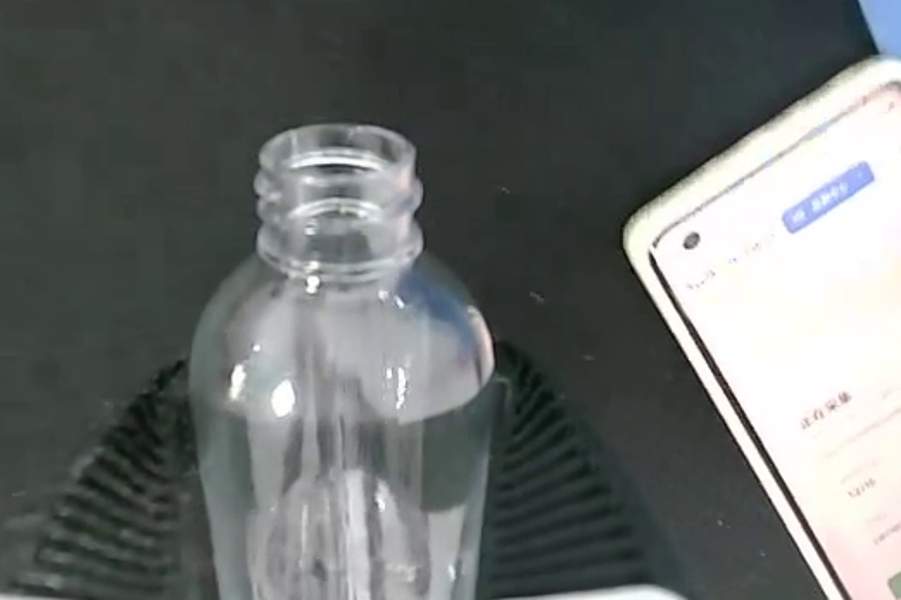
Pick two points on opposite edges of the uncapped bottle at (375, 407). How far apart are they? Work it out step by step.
Real size ~ 4.4 cm
Opposite edges: (199, 407), (491, 407)
Size in the image = 491 - 199 = 292 px
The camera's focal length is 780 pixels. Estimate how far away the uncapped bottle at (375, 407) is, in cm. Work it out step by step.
Depth = focal length * real size / size in the image = 780 * 4.4 / 292 = 11.8 cm
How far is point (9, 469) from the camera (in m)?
0.192
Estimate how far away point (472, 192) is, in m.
0.182
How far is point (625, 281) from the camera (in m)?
0.188
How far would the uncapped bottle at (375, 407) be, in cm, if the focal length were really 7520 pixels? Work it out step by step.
Depth = focal length * real size / size in the image = 7520 * 4.4 / 292 = 113.3 cm
